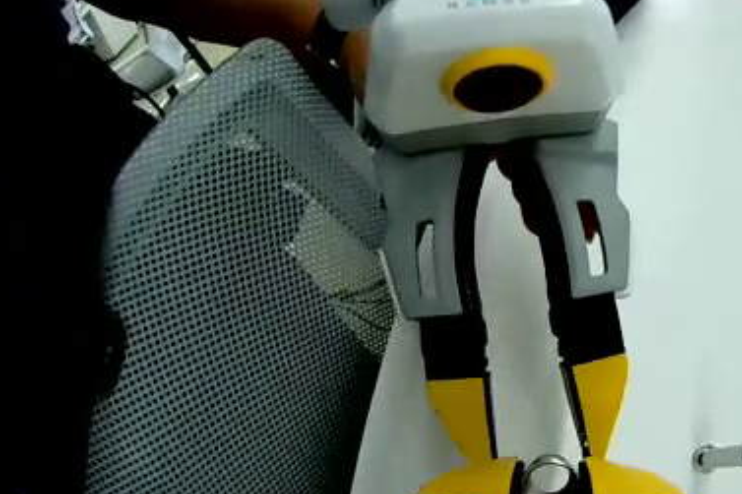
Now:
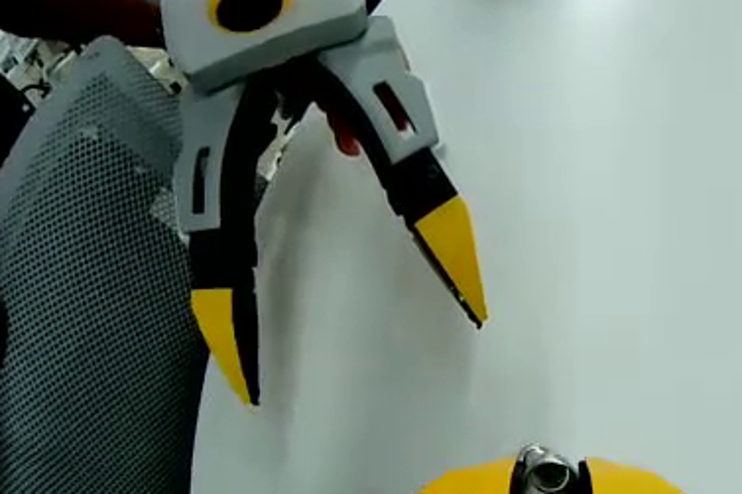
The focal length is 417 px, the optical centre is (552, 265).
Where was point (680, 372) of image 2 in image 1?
out of view
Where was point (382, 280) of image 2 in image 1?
hidden
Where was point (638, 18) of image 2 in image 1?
[737, 77]
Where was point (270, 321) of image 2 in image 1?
hidden
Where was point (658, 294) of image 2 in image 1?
out of view
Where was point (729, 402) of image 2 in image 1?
out of view
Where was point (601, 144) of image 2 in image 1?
[731, 196]
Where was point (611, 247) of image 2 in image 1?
out of view
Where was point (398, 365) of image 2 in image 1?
hidden
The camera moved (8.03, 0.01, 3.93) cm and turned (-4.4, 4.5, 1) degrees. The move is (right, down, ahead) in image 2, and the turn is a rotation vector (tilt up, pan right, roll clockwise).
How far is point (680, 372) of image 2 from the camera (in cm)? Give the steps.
In image 1: out of view, so can't triangulate
Estimated depth ≈ 20.7 cm
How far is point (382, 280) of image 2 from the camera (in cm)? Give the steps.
In image 1: hidden, so can't triangulate
Estimated depth ≈ 20.7 cm
